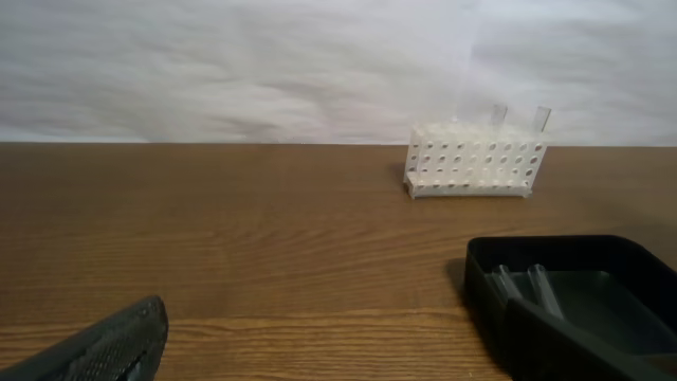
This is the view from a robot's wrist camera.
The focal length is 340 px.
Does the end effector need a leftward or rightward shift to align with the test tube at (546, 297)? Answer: Right.
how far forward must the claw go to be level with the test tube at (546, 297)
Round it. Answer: 7 in.
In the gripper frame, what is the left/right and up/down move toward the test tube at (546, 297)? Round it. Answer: Right by 8 in, then down by 6 in.
